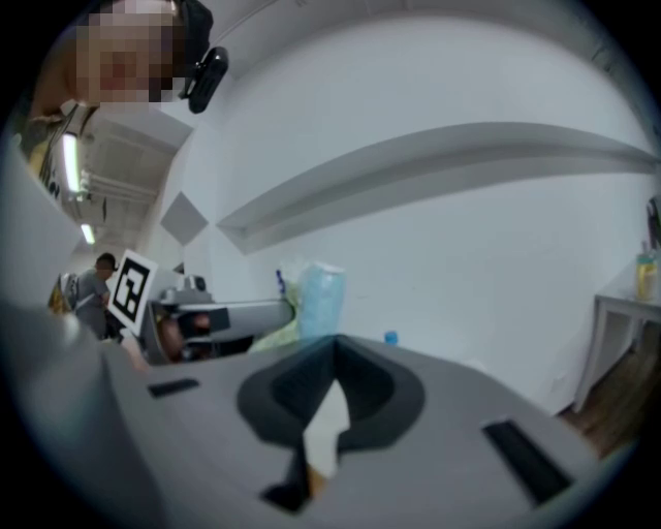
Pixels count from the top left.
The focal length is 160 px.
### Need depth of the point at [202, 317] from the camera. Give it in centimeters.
Estimated at 10.4 centimeters.

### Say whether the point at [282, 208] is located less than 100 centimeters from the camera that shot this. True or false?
true

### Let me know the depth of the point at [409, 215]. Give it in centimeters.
It's roughly 48.8 centimeters from the lens.

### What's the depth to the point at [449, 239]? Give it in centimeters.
About 44.2 centimeters from the camera.

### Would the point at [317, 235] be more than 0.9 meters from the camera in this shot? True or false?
false

